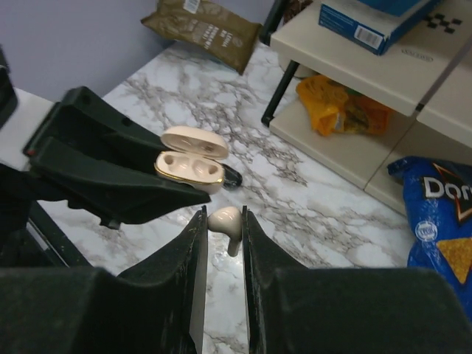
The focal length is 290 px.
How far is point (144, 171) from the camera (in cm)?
26.6
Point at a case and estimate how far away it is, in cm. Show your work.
Location: (190, 168)
Endpoints: (165, 151), (222, 166)
Size in pixels = sqrt((222 - 165)^2 + (166 - 151)^2) = 59 px
Actual size ≈ 4.6 cm
Distance = focal length * actual size / size in pixels = 290 * 4.6 / 59 = 22.6 cm
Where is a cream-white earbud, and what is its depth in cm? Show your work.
Location: (226, 220)
Endpoints: (214, 231), (241, 231)
Size in pixels = 241 - 214 = 27 px
Actual size ≈ 1.1 cm
Distance = focal length * actual size / size in pixels = 290 * 1.1 / 27 = 11.8 cm
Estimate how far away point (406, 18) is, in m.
0.39
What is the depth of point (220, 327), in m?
0.06
